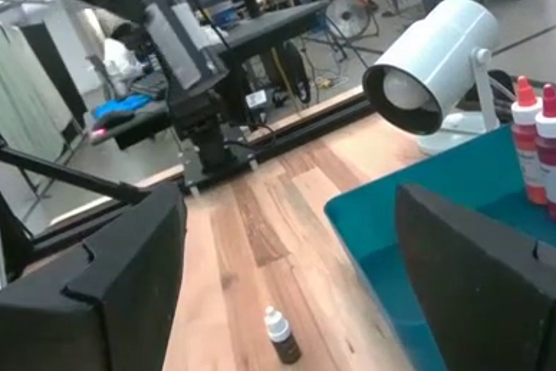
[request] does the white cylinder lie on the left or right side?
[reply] right
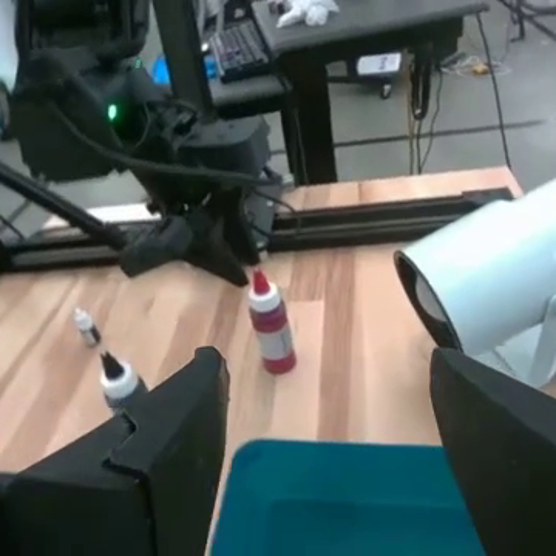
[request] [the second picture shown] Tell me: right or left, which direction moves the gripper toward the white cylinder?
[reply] right
